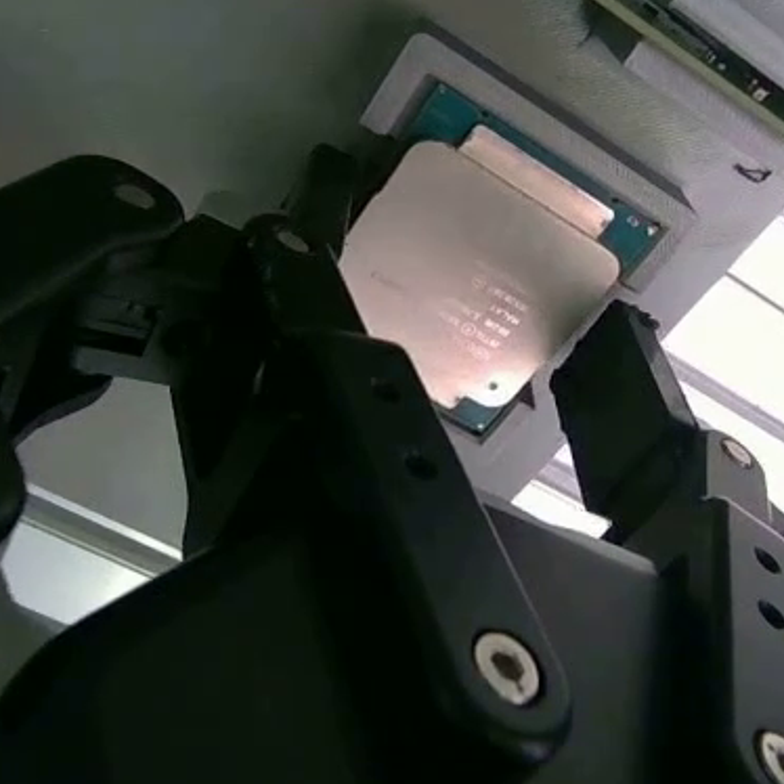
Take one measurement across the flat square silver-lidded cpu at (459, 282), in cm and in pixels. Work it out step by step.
Real size ≈ 4.4 cm
Edges: (363, 214), (561, 355)
Size in the image = √((561 − 363)² + (355 − 214)²) = 243 px
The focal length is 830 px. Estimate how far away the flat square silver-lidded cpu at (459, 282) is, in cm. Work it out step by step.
Distance = focal length × real size / size in the image = 830 × 4.4 / 243 = 15.0 cm
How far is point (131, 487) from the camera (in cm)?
18.8
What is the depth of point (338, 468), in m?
0.078
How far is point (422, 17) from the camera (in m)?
0.136
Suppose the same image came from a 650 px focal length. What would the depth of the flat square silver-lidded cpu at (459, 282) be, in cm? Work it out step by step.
Distance = focal length × real size / size in the image = 650 × 4.4 / 243 = 11.8 cm
